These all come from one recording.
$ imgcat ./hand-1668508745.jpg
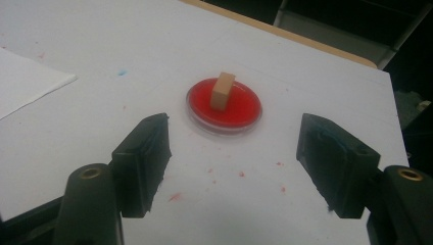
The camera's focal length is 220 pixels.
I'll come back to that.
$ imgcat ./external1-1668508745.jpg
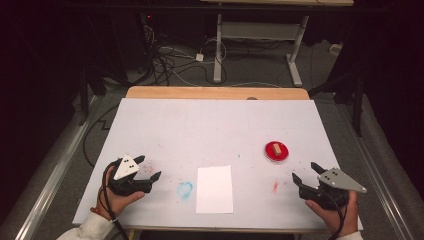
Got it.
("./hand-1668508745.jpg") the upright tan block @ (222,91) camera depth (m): 0.20
